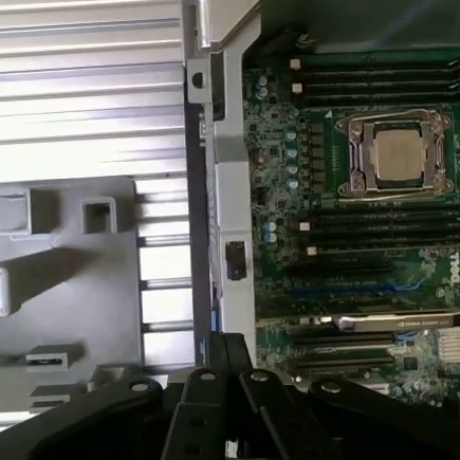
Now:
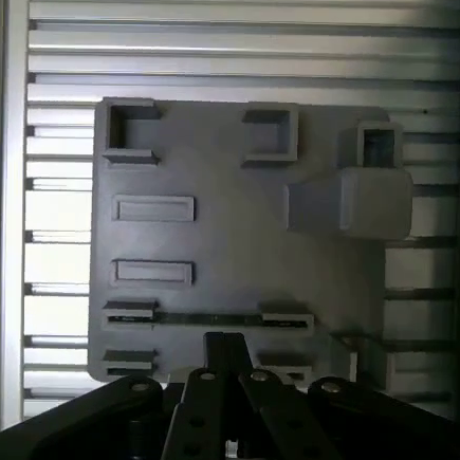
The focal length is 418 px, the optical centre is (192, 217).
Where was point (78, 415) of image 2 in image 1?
on the gripper
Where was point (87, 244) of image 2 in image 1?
out of view
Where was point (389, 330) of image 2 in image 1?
[148, 358]
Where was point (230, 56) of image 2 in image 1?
[1, 143]
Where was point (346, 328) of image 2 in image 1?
[110, 359]
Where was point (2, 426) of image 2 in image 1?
out of view
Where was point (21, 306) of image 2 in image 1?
out of view
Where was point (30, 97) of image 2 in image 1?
out of view
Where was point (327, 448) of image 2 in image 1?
on the gripper
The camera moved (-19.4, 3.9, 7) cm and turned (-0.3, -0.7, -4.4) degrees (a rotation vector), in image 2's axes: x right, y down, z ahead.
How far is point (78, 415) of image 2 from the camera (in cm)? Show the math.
Same point in image 1: it moves with the camera, so can't triangulate
Depth by eye ≈ 8.7 cm
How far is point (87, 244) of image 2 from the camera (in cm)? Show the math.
Same point in image 1: out of view, so can't triangulate
Depth by eye ≈ 31.2 cm
